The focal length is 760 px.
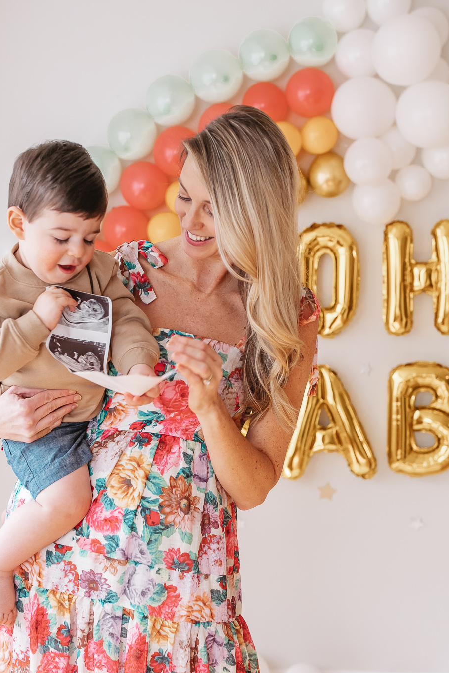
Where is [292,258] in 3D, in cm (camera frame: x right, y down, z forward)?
(13, -15, 146)

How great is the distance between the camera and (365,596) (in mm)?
2648

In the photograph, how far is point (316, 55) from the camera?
2380mm

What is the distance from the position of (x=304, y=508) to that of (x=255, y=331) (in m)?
1.32

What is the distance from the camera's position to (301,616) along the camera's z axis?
2.66m

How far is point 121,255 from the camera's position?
157cm

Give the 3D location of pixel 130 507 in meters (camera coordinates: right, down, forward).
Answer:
(-0.17, 0.30, 1.33)

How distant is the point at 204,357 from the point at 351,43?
1513 millimetres

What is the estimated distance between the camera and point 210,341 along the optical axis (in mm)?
1472

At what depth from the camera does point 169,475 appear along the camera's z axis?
1.37 meters

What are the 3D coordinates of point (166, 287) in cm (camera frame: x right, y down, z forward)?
(-12, -10, 153)

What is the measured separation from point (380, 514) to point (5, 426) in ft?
5.31

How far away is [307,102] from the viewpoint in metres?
2.39

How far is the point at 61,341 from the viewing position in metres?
1.35

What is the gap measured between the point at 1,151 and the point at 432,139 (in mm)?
1377

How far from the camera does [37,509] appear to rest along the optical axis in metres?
1.34

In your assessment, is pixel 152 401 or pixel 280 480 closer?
pixel 152 401

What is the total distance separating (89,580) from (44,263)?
1.89ft

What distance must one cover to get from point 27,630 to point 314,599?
5.00 feet

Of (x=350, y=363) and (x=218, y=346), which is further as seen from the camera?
(x=350, y=363)

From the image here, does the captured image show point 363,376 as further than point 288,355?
Yes
